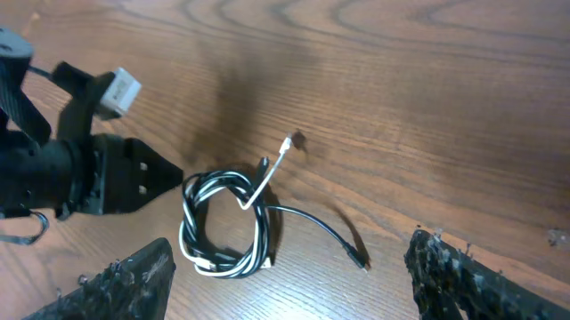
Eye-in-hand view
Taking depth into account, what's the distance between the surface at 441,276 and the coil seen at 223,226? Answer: Approx. 28.7 centimeters.
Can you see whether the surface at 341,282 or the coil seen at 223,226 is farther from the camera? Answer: The coil seen at 223,226.
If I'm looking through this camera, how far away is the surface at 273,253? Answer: Approx. 30.6 centimeters.
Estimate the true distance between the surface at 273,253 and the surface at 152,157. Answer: Approx. 15.6 centimeters.
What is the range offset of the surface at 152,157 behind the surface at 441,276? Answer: Approx. 19.6 centimeters.
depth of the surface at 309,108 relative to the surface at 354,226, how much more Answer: Approx. 6.0 centimeters.
